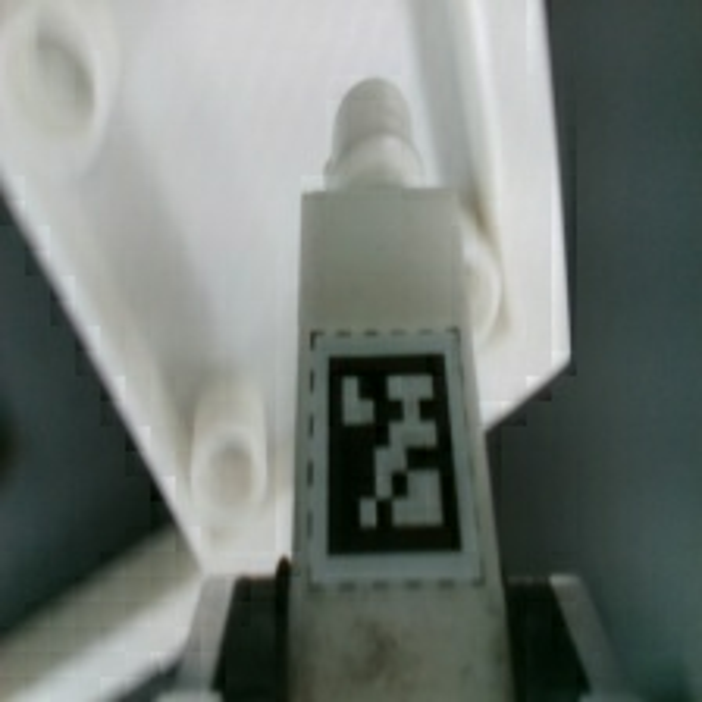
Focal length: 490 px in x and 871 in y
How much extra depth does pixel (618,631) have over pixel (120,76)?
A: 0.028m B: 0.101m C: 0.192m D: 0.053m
C
